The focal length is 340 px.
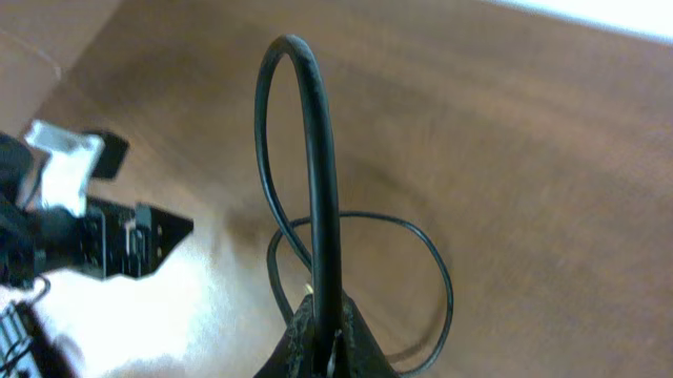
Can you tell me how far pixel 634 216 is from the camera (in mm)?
297

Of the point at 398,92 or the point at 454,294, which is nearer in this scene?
the point at 454,294

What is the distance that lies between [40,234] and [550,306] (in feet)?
1.404

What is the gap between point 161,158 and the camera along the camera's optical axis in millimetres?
544

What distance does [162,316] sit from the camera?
0.447 meters

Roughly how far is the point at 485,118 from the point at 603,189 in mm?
129

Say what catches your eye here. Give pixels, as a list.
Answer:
- cord (313, 138)

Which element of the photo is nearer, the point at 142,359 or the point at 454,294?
the point at 454,294

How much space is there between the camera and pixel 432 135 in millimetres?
389

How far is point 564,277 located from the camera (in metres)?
0.302

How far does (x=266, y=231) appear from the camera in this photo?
1.408 ft

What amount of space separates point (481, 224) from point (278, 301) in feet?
0.781

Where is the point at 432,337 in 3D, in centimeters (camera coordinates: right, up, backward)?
(9.5, -14.3, -32.5)

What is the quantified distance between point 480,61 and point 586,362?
31.8cm

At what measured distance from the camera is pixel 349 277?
0.372 metres

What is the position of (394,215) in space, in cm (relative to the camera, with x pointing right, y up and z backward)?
(6.7, -3.0, -37.6)

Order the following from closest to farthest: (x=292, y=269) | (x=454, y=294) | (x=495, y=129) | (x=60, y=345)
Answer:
(x=454, y=294)
(x=495, y=129)
(x=292, y=269)
(x=60, y=345)

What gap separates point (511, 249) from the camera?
1.063 ft
